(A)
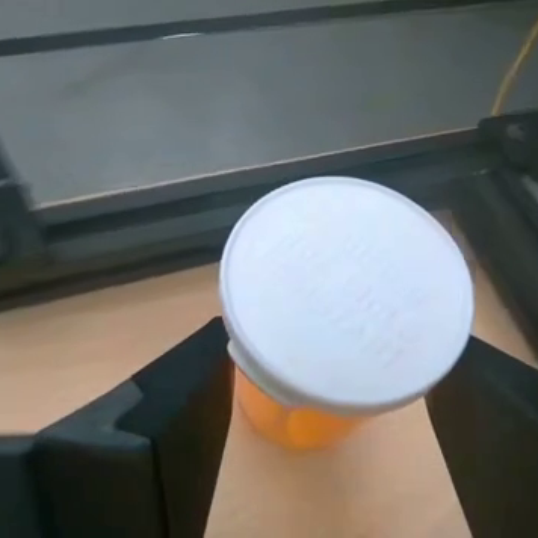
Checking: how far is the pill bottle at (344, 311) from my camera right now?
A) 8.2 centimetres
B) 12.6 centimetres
A)

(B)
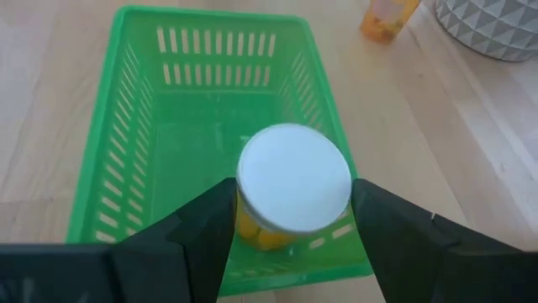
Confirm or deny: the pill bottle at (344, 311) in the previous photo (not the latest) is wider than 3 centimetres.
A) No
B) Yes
B)

